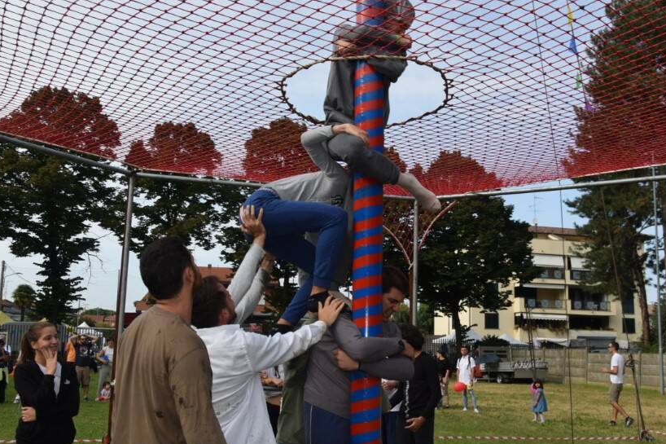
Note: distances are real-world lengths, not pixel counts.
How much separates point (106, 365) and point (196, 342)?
18.9 m

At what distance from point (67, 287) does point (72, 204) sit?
13.7 ft

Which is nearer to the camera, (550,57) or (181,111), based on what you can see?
(550,57)

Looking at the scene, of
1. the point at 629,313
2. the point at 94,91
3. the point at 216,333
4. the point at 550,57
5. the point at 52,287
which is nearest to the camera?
the point at 216,333

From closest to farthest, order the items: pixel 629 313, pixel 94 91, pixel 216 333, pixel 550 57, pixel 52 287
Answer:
pixel 216 333 → pixel 550 57 → pixel 94 91 → pixel 52 287 → pixel 629 313

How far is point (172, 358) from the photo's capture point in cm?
250

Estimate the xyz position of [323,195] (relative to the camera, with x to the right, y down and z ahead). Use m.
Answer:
(-0.05, -0.14, 3.70)

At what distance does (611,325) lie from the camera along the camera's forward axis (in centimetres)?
7225

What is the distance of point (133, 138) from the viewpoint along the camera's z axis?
5768 mm

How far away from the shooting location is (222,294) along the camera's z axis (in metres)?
3.50

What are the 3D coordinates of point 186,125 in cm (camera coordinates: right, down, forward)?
(-112, -74, 549)

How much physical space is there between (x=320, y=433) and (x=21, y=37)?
2.63m

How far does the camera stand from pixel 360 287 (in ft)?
11.0

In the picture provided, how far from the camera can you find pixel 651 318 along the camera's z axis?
75.1m

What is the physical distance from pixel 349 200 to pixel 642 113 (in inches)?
98.4

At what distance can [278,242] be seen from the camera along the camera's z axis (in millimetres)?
3816

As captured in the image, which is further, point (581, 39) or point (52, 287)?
point (52, 287)

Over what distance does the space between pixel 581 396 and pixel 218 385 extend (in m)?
23.5

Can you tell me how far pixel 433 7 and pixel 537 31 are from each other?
2.00ft

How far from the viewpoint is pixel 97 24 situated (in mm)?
3724

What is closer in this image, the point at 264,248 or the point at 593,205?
the point at 264,248

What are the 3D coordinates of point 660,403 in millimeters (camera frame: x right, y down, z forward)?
(10133, 5619, 22180)

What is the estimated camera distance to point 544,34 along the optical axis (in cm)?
367
